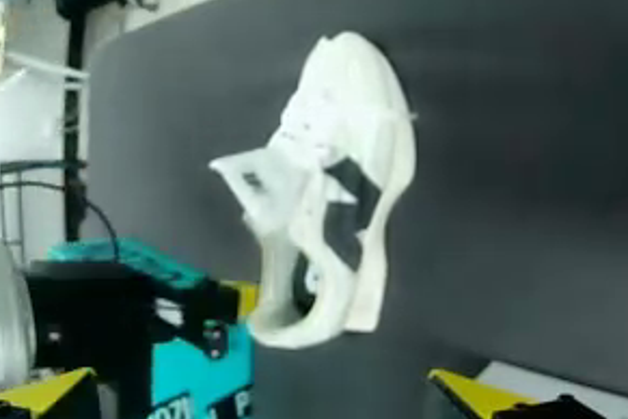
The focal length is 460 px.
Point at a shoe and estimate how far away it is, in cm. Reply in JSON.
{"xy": [318, 193], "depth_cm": 37.5}
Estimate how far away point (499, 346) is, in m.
0.337
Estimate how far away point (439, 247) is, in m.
0.378
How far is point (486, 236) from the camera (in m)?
0.343
